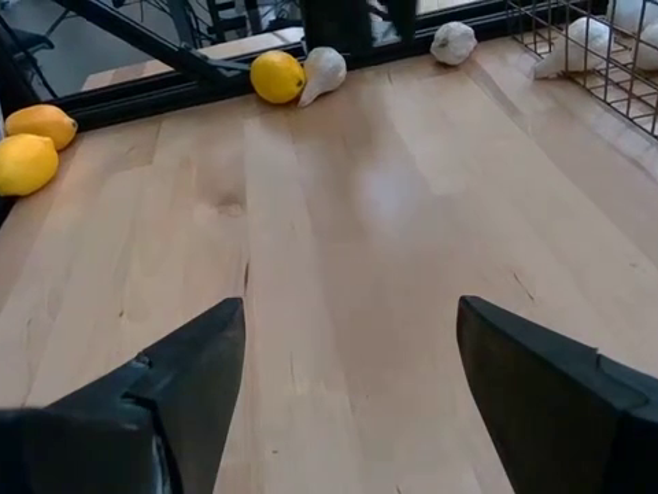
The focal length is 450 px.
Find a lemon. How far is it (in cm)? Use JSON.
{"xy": [23, 157], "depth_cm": 41.0}
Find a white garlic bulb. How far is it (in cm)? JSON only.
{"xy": [325, 62], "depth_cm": 45.6}
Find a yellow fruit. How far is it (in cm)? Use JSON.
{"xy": [41, 121], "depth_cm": 45.7}
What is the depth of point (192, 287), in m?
0.30
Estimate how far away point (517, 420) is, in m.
0.08
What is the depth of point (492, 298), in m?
0.26
